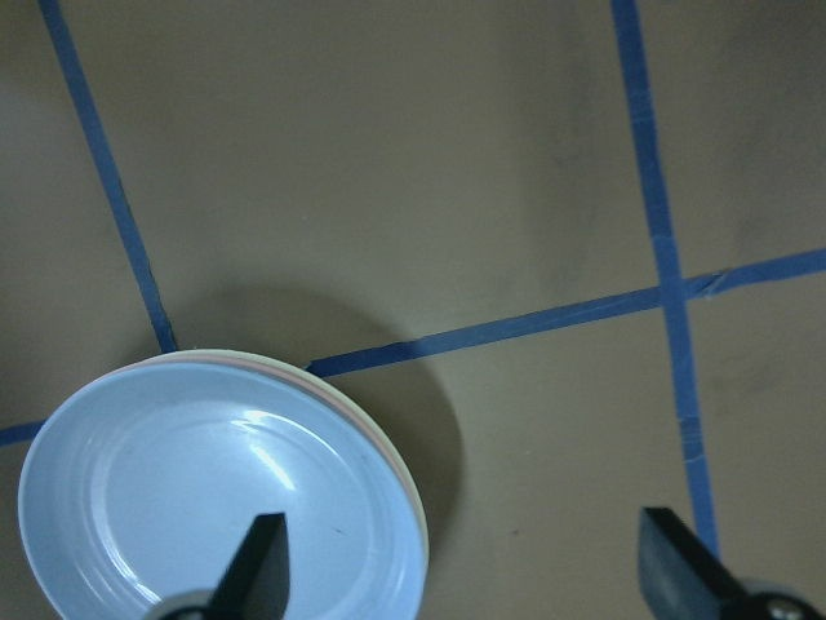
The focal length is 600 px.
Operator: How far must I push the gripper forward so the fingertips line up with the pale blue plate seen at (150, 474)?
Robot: Still 157 millimetres.
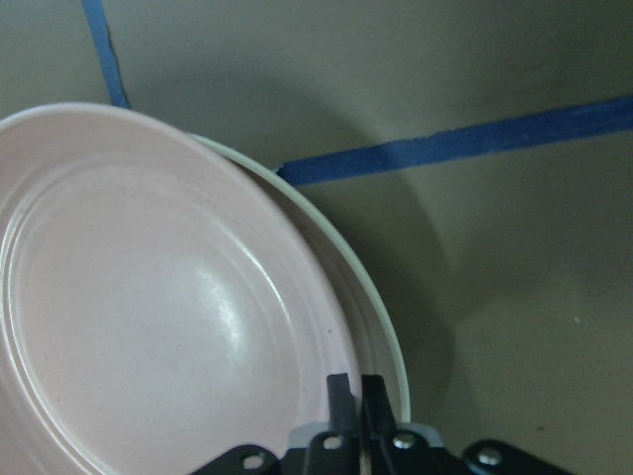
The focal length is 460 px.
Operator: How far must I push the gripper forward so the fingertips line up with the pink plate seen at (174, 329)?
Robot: Still 19 millimetres.
